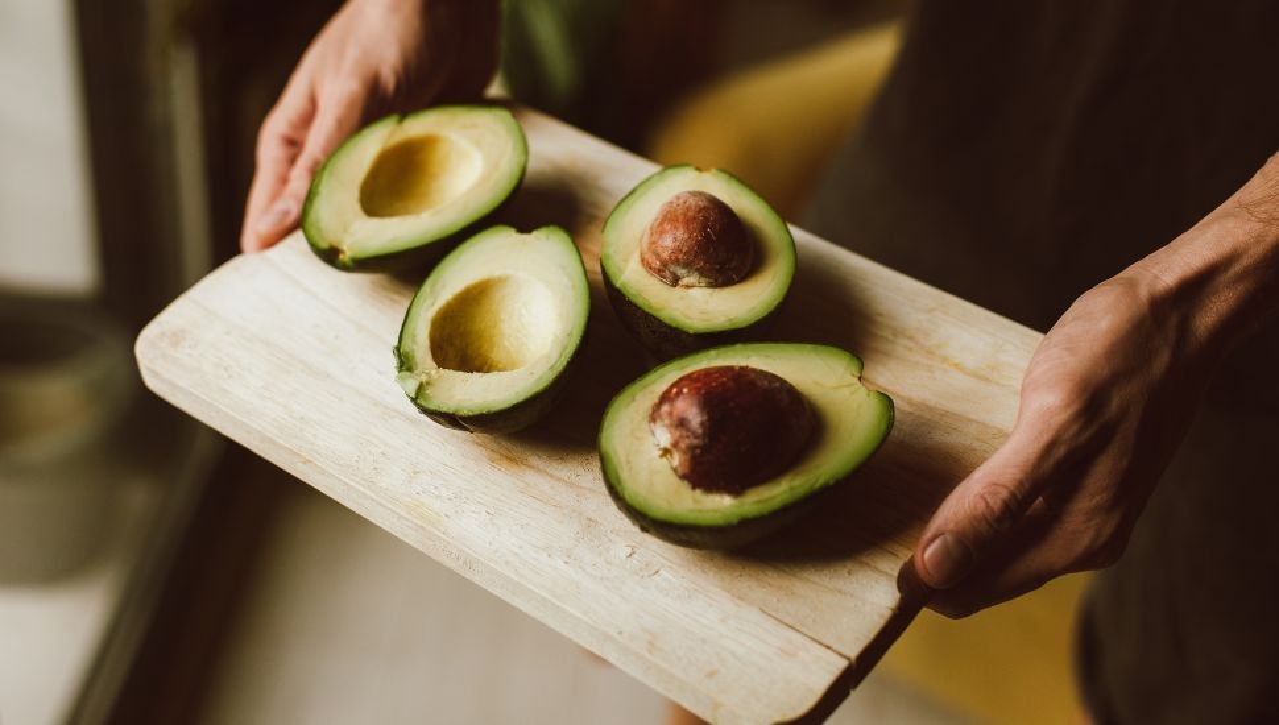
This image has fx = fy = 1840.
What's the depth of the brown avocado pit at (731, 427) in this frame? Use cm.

About 60.1 cm.

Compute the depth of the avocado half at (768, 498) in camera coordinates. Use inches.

About 23.8 in.

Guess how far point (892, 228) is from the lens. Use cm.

About 89.3 cm.

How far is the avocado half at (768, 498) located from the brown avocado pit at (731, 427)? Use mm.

About 27 mm.

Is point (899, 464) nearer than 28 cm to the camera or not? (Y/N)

N.

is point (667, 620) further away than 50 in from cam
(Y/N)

N.

